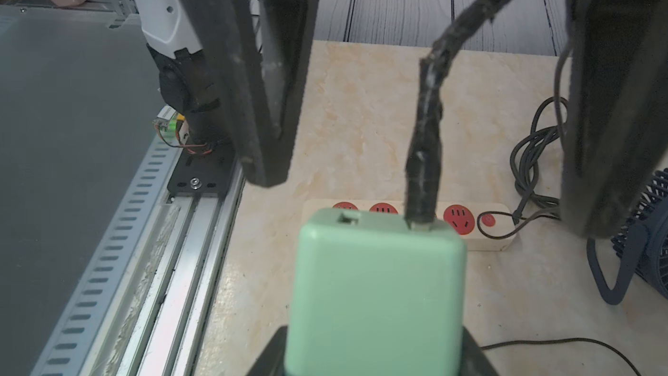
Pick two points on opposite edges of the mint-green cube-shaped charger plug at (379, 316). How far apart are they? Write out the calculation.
True span ≈ 4.0 cm
Opposite edges: (290, 309), (462, 323)
Span in the image = √((462 − 290)² + (323 − 309)²) = 173 px
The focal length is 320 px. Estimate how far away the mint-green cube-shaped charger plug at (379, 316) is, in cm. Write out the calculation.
Depth = focal length × true span / span in the image = 320 × 4.0 / 173 = 7.4 cm
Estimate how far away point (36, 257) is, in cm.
33.8
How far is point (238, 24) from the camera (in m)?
0.06
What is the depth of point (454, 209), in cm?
38.2
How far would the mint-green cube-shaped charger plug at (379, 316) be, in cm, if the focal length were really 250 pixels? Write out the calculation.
Depth = focal length × true span / span in the image = 250 × 4.0 / 173 = 5.8 cm
